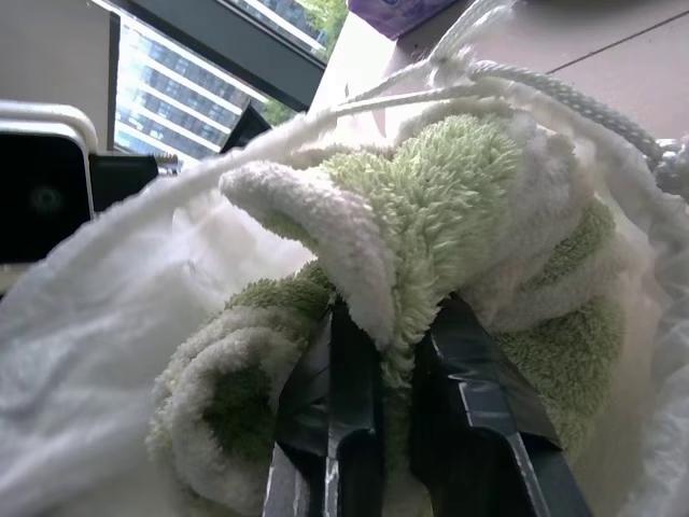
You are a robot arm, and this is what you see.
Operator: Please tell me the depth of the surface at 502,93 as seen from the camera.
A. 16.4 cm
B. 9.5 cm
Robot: B
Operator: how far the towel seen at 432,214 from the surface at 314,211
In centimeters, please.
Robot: 2.0 cm
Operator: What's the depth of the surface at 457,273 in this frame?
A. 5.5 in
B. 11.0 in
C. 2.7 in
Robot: C
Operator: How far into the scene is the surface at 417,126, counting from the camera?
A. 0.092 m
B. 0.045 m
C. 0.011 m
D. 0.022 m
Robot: A
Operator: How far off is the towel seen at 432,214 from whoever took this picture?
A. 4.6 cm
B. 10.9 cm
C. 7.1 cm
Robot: C
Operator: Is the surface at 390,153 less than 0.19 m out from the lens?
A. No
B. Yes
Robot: B
